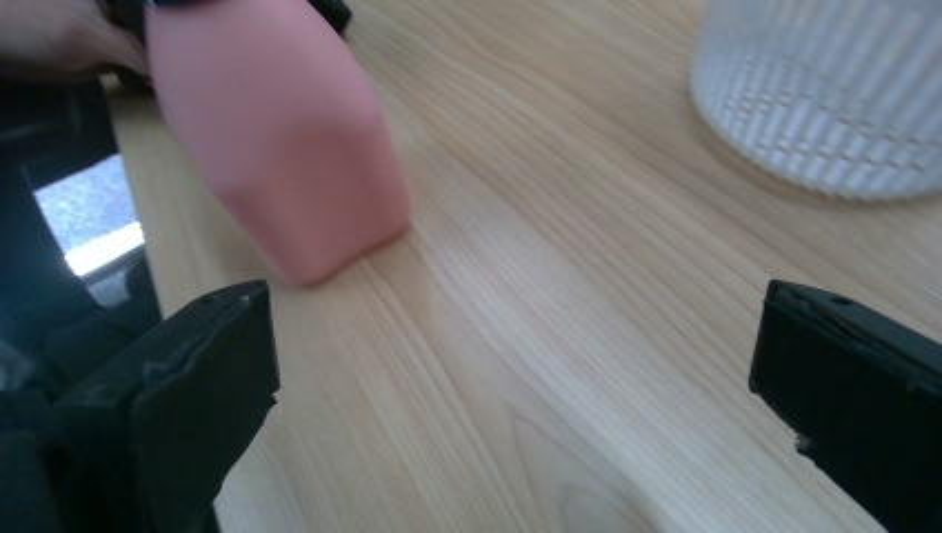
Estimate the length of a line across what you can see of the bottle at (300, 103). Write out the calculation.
Real size ≈ 6.0 cm
Opposite edges: (201, 167), (358, 66)
Size in pixels = √((358 − 201)² + (167 − 66)²) = 187 px
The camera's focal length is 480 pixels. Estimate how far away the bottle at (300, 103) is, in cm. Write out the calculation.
Depth = focal length × real size ÷ size in pixels = 480 × 6.0 ÷ 187 = 15.4 cm
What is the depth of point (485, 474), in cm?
15.5
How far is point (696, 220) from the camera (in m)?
0.201
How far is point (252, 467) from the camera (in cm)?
16.7
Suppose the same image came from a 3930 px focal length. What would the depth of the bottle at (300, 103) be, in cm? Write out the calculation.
Depth = focal length × real size ÷ size in pixels = 3930 × 6.0 ÷ 187 = 126.1 cm
